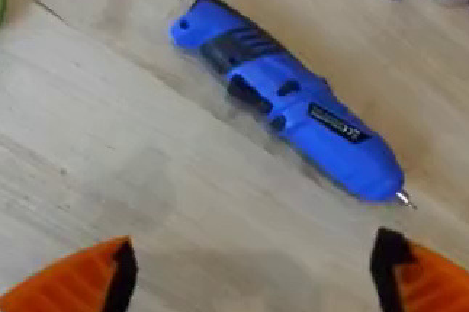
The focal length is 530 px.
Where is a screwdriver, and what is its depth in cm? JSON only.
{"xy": [292, 97], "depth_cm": 38.6}
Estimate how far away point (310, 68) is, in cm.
43.6
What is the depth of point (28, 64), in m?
0.371
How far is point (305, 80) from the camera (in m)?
0.390
